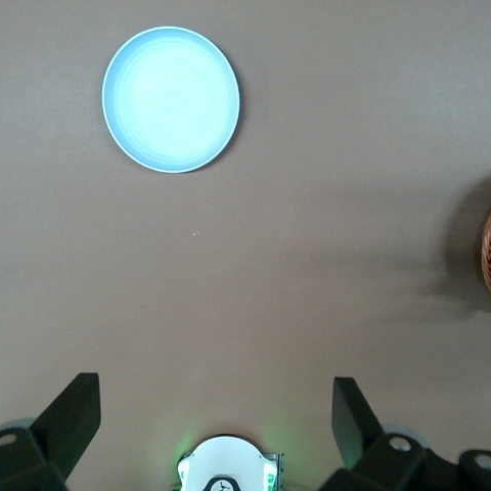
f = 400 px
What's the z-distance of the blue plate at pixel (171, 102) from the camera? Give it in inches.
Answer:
23.0
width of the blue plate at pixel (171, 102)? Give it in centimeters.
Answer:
19.8
